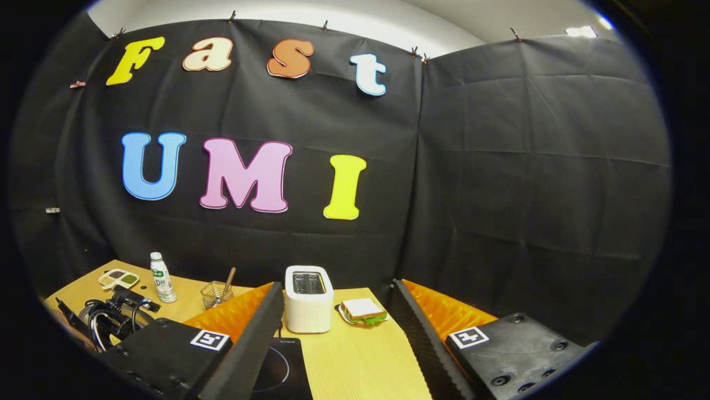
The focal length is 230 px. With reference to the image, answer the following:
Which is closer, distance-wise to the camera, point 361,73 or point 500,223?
point 500,223

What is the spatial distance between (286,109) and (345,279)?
0.928 meters

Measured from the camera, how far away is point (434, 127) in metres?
1.080

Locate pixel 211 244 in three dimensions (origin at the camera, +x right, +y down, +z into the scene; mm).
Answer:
(-602, 228, 803)

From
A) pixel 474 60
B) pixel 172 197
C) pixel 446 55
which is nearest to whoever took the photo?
pixel 172 197

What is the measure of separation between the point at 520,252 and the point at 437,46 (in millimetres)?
2021

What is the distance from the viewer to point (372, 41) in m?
1.009

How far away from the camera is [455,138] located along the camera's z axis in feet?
3.216

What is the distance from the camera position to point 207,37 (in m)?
0.648

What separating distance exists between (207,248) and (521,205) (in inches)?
51.18

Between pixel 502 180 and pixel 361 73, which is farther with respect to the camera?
pixel 361 73

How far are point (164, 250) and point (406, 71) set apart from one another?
165.6 cm

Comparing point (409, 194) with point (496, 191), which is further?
point (409, 194)

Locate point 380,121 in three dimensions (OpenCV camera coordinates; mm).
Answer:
(128, -428, 1036)

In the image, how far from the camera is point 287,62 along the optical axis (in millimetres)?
840

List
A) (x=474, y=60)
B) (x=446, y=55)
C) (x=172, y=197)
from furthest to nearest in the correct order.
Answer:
(x=446, y=55) > (x=474, y=60) > (x=172, y=197)

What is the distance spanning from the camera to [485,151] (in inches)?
33.89

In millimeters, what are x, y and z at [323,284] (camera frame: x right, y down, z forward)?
(-83, 266, 582)

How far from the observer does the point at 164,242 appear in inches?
27.96

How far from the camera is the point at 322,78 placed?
909 millimetres

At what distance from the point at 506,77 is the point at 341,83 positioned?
83.9 cm

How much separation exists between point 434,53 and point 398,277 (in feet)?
5.515

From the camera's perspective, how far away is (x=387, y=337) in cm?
52.6
